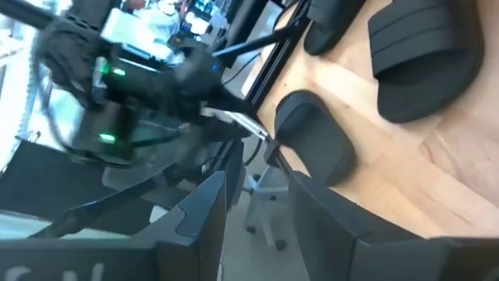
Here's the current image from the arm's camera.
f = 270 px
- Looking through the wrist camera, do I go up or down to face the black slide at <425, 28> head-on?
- up
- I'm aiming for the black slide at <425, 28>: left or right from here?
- right
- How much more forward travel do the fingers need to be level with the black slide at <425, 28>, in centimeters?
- 20.6 cm
